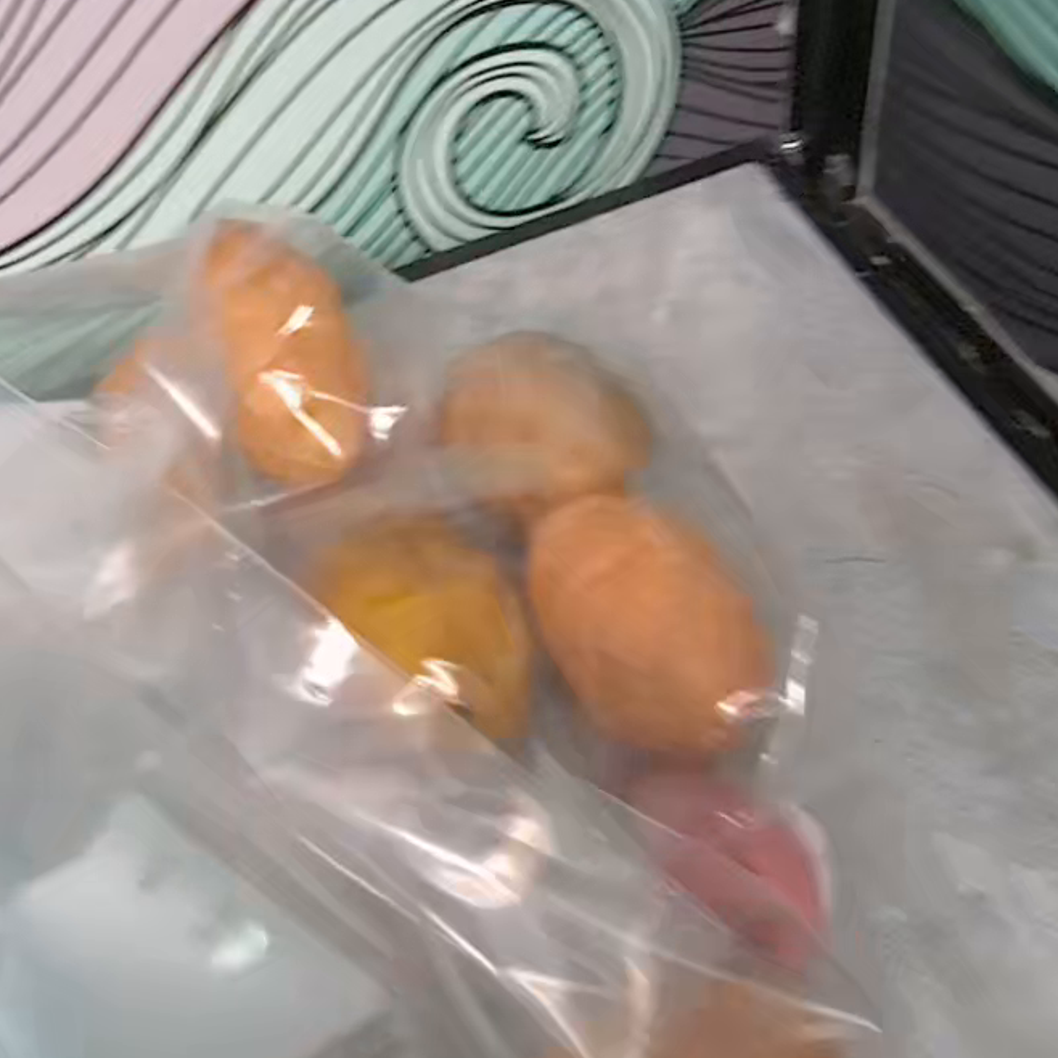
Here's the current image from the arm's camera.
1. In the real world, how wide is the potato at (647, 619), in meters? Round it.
0.06
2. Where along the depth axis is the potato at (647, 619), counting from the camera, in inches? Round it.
12
